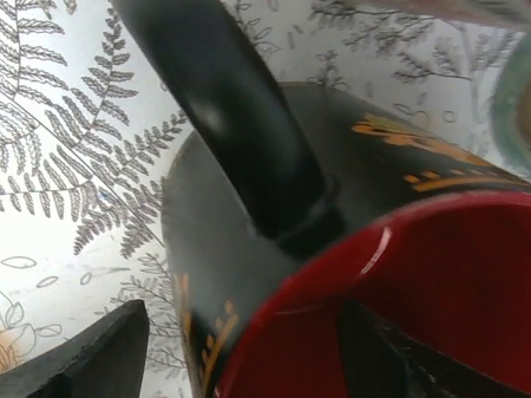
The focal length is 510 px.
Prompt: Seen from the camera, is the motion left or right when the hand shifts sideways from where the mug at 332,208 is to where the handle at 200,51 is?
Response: left

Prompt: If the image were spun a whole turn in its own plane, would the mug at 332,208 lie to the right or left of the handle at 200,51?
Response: right

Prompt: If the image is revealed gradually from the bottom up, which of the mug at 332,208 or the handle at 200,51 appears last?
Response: the handle

